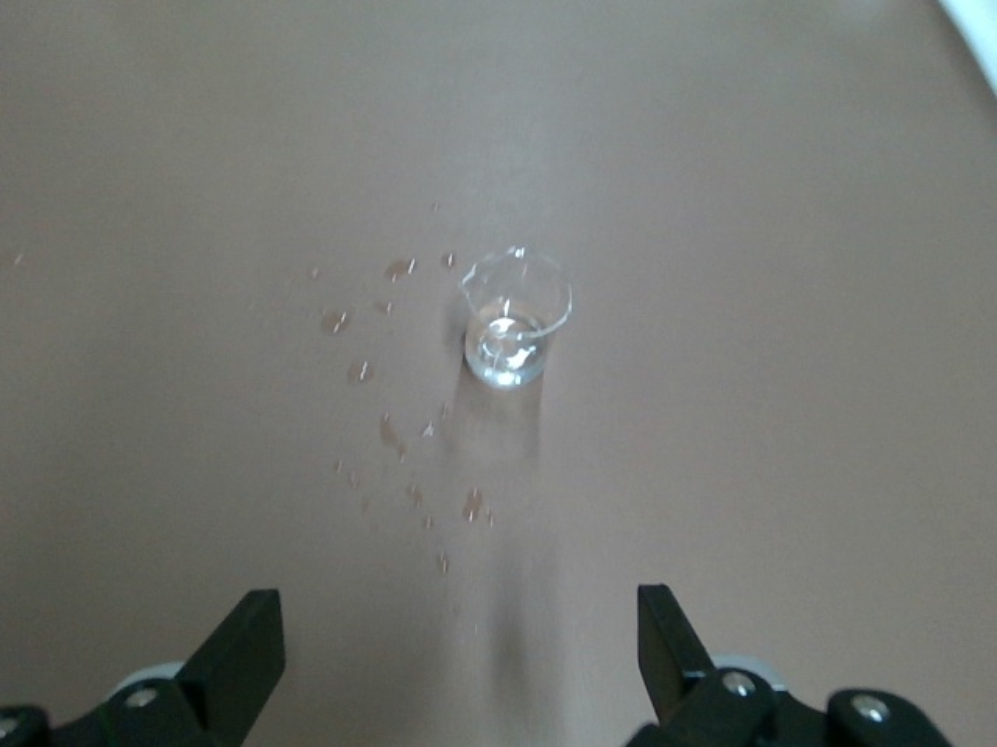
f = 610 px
Relative to the TCP, is the cup off to the right? (Y/N)

Y

Given the gripper's current pointing direction, how far ahead of the fingertips is the cup?

approx. 19.9 centimetres

